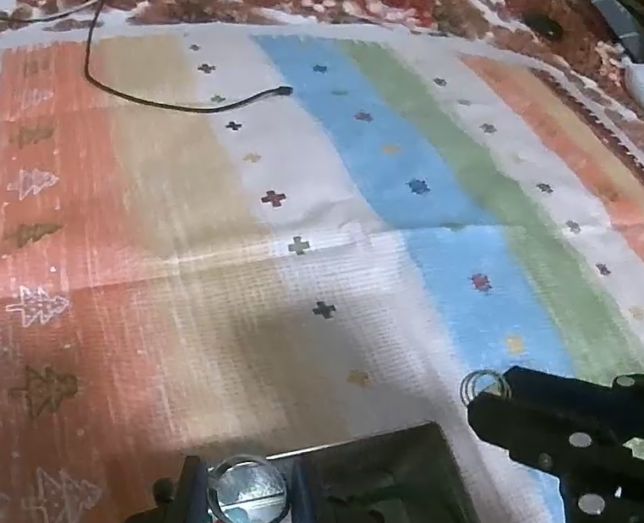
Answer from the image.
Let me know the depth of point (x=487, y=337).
37.4 centimeters
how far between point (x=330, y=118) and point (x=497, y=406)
42.0 centimeters
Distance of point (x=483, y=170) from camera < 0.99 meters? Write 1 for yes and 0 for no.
1
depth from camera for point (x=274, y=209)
40.9 centimeters
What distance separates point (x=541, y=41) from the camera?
95.1 centimeters
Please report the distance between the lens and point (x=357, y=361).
33.1 centimeters
